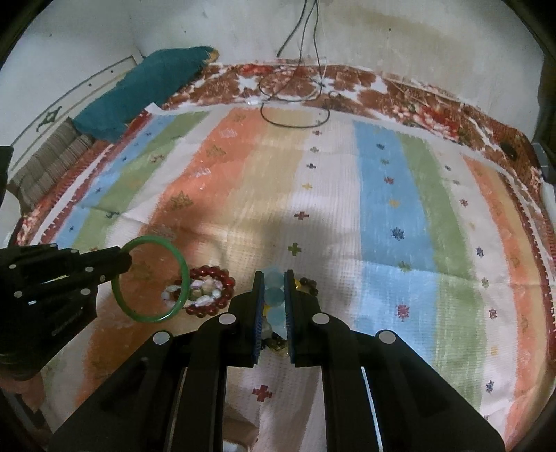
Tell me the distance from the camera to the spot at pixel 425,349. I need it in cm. The scene depth at the spot at pixel 425,349 is 17.5 cm.
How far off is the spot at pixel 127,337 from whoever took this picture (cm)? From the viewpoint of this photo, the spot at pixel 127,337 is 18.7 cm away.
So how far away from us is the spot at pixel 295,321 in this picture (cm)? The camera sees the spot at pixel 295,321 at a depth of 8.0 cm.
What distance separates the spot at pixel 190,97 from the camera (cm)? Along the camera's viewing axis, the spot at pixel 190,97 is 60.0 cm out.
